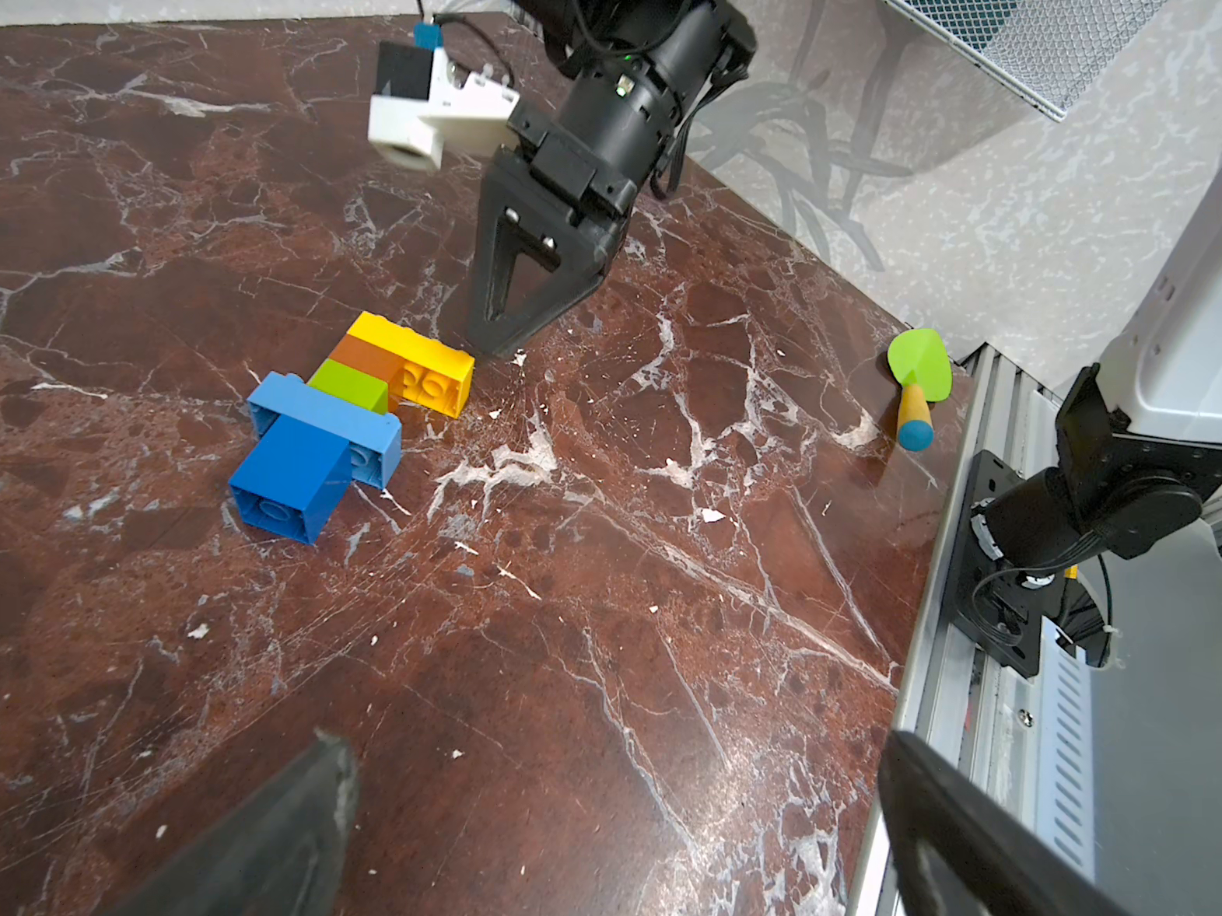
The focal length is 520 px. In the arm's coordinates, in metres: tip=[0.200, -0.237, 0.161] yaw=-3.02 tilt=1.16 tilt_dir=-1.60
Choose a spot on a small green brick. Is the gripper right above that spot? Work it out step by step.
Small green brick: pixel (341, 380)
Where the gripper would land: (488, 838)
Offset right in the image ~ -0.104 m
Offset up in the image ~ 0.172 m
Image right, in the arm's axes = (cos(yaw), sin(yaw)) = (cos(-3.02), sin(-3.02)) = (-0.993, -0.121)
Image up, in the arm's axes = (-sin(yaw), cos(yaw)) = (0.121, -0.993)
Move = offset right * image right + offset up * image up = -0.104 * (-0.993, -0.121) + 0.172 * (0.121, -0.993) = (0.124, -0.158) m
New position = tip + move = (0.200, -0.237) + (0.124, -0.158) = (0.324, -0.395) m
Length of the move = sqrt(0.124**2 + (-0.158)**2) = 0.201 m
Lined up (within 0.02 m)? 0.201 >= 0.02, so no
